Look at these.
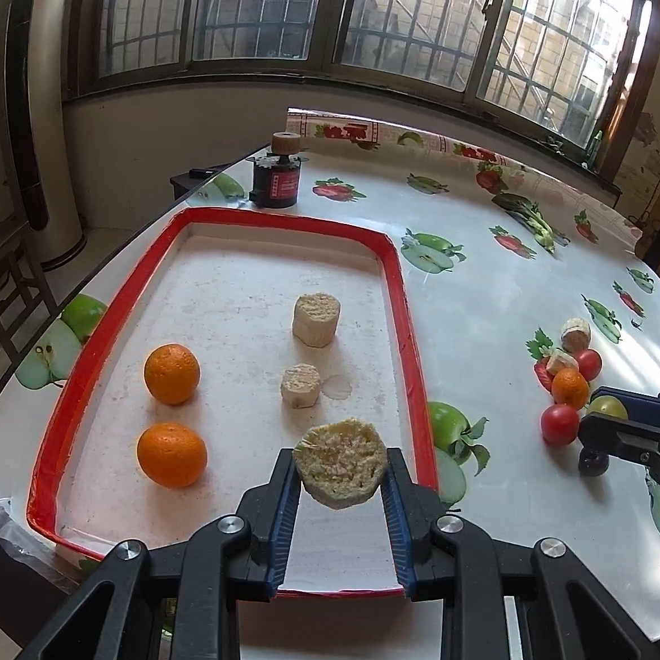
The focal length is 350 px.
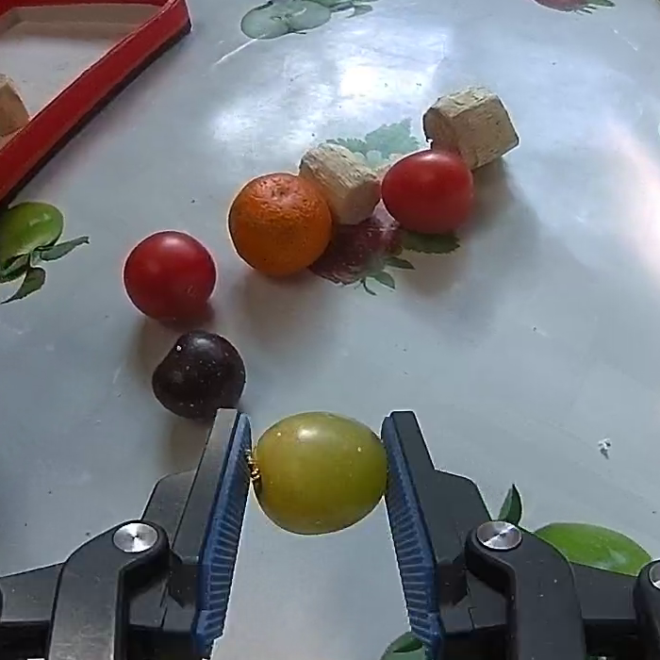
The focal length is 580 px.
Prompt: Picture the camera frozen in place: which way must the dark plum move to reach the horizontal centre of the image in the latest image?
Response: right

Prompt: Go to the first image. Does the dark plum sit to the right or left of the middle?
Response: right

